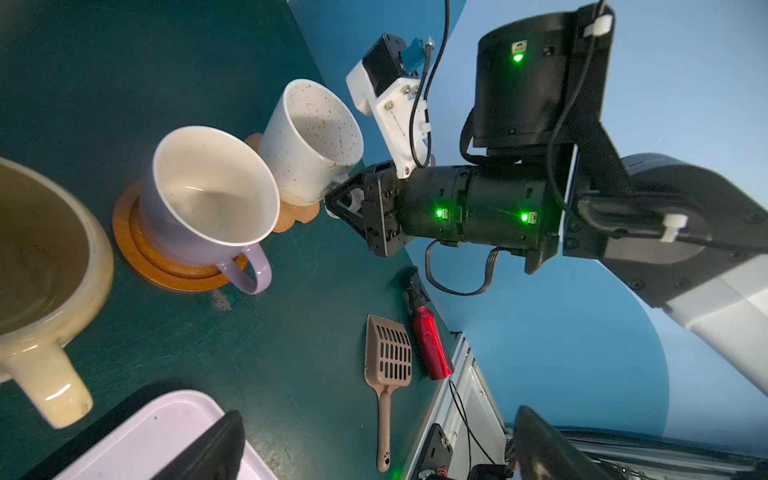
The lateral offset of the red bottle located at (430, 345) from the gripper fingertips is 3.6 inches right.
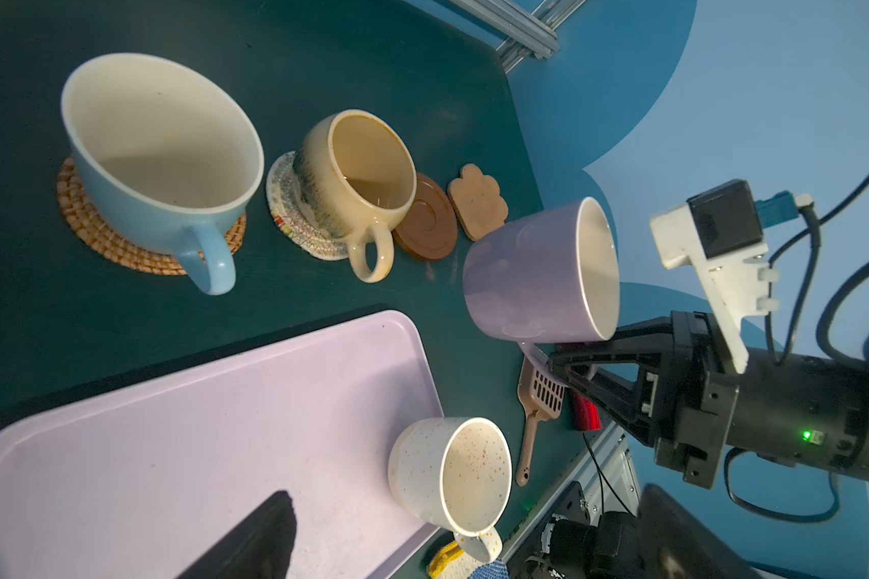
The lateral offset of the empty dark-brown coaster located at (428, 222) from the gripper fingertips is 1.7 inches left.
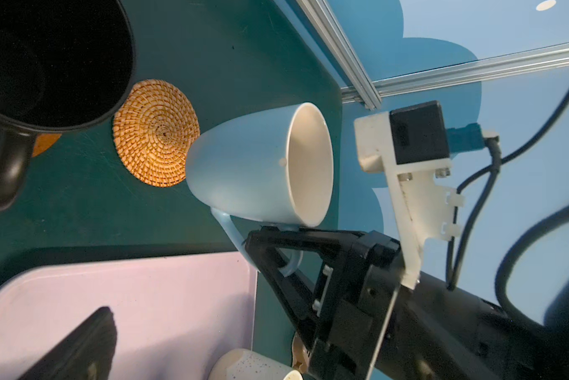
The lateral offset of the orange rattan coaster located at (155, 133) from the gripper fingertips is 4.0 inches left.
